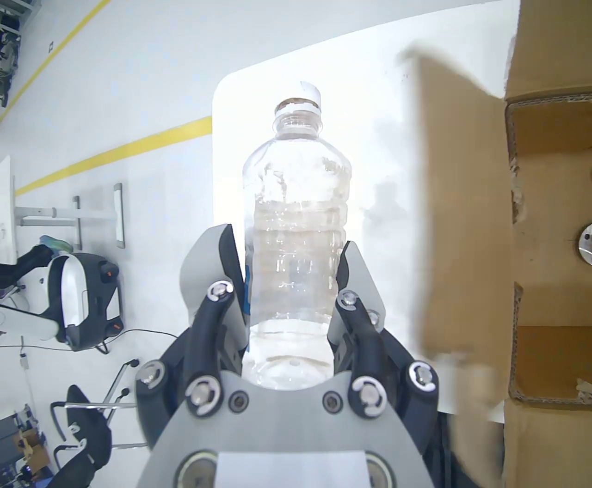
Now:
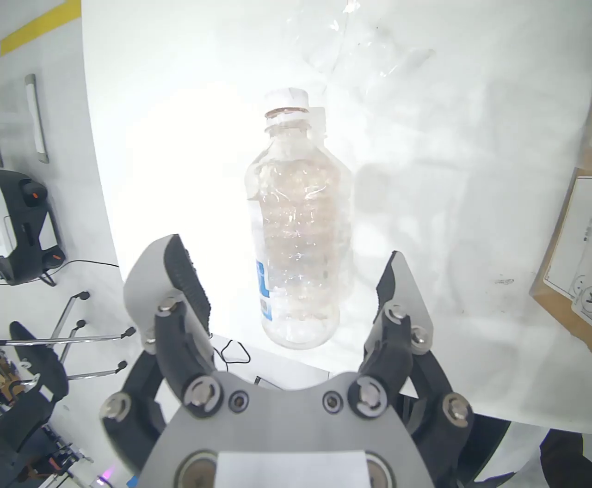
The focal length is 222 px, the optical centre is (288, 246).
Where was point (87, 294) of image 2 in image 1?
[137, 361]
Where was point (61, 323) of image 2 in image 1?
[112, 390]
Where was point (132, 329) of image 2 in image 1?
hidden
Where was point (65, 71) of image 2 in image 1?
[147, 183]
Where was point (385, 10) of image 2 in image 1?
[361, 198]
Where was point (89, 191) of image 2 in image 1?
[154, 270]
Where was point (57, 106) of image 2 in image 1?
[137, 207]
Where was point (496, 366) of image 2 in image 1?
[463, 372]
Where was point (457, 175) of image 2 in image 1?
[406, 264]
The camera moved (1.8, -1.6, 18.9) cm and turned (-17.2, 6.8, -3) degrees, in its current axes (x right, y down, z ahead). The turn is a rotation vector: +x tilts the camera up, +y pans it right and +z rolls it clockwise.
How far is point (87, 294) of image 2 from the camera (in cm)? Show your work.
In image 1: (137, 361)
Lens distortion: too large to triangulate
Depth by eye ≈ 146.6 cm
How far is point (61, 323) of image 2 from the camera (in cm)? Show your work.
In image 1: (112, 390)
Lens distortion: too large to triangulate
Depth by eye ≈ 125.7 cm
